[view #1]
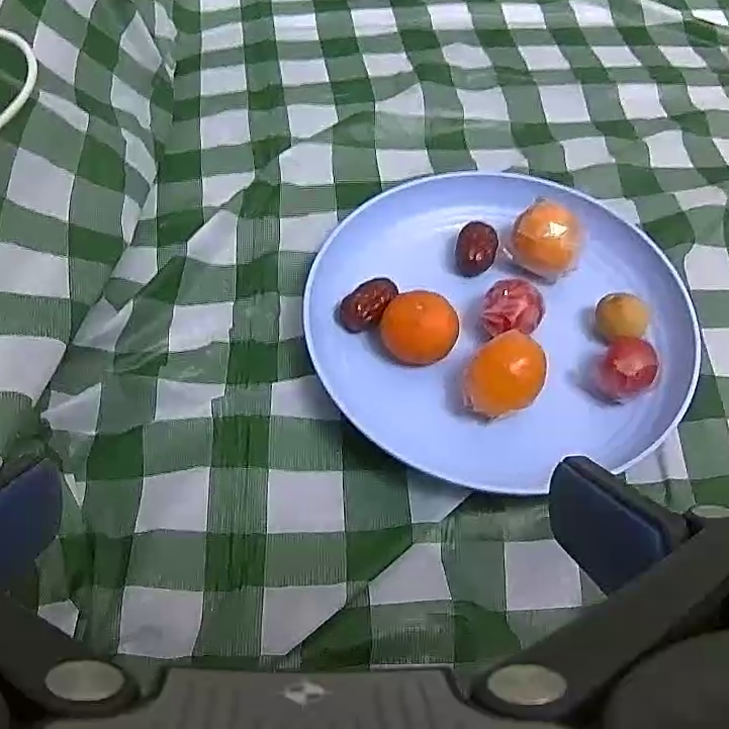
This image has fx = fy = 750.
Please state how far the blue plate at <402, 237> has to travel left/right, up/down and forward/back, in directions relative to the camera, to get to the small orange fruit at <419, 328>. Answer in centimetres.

right 0.1, down 4.6, back 6.1

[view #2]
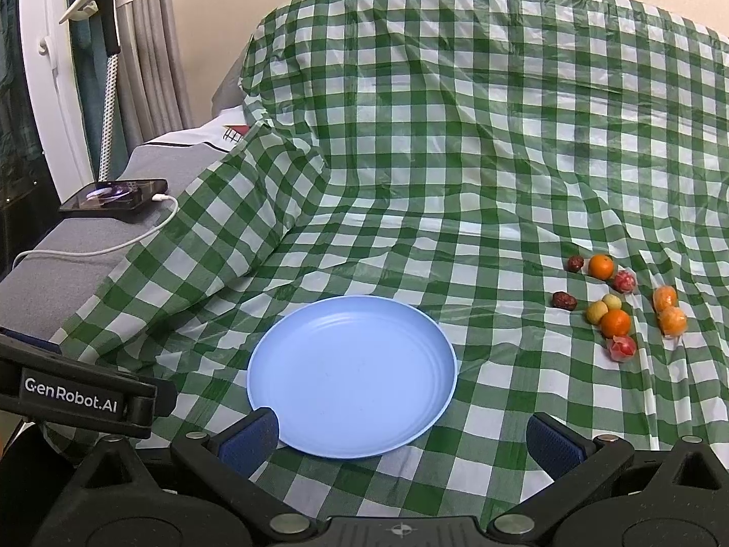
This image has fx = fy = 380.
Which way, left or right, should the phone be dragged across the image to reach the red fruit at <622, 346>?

right

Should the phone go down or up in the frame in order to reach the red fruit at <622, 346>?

down

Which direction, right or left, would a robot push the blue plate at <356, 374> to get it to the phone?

left

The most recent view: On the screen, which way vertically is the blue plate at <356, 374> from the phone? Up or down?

down

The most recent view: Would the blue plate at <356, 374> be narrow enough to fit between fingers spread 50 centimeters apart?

yep

